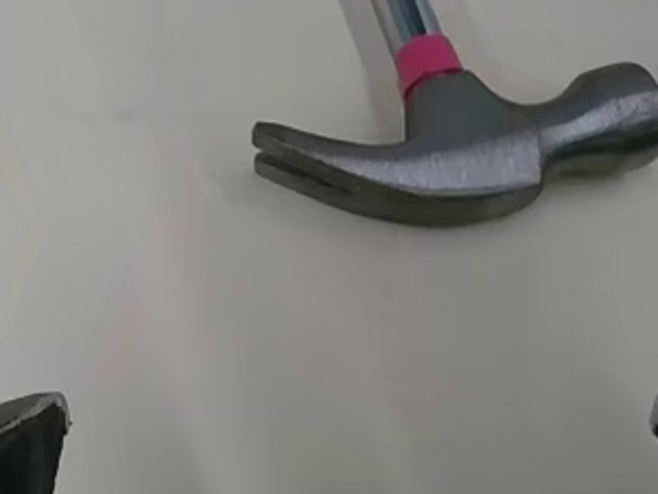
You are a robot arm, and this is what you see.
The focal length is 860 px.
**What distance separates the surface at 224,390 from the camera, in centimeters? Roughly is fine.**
16

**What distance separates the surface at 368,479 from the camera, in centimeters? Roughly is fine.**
16

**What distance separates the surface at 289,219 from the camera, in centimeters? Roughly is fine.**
17

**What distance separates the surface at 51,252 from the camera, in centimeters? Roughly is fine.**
17

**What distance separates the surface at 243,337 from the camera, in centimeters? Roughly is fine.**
16

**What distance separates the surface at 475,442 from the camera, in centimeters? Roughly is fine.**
16

